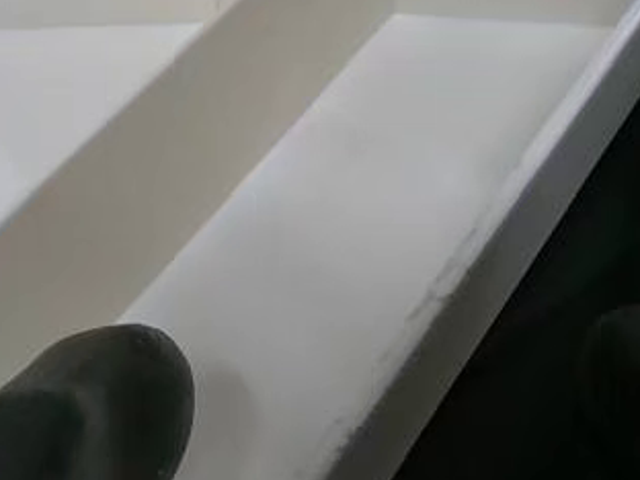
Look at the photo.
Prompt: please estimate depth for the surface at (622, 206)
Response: 6.3 in.

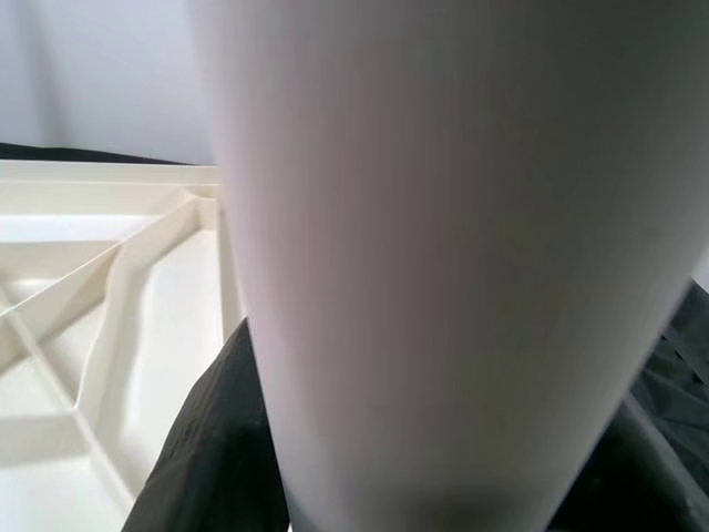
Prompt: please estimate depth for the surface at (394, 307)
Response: 2.0 in.

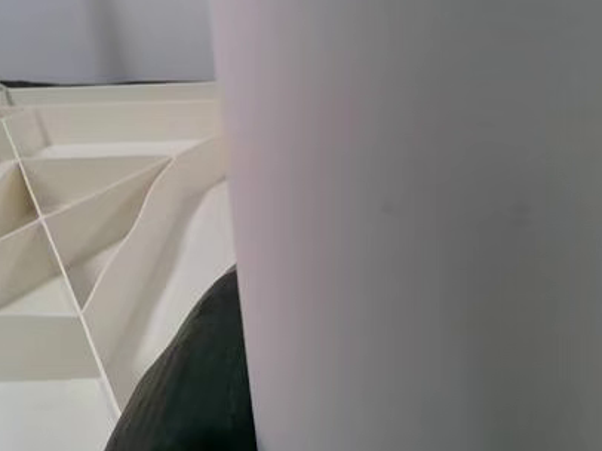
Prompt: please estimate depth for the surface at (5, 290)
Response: 12.2 in.

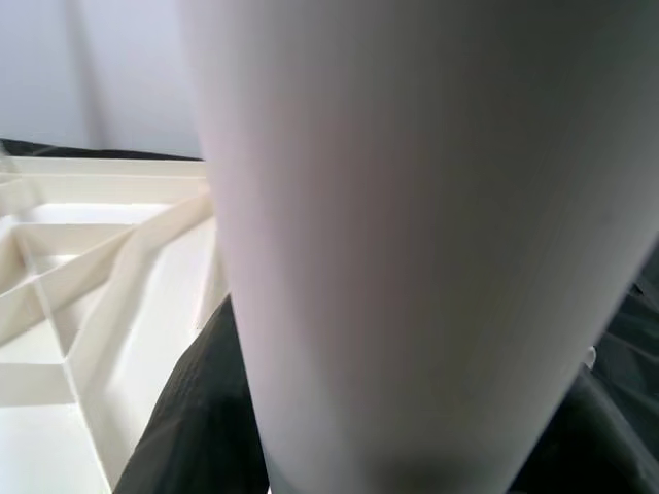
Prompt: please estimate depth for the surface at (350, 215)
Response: 1.9 in.

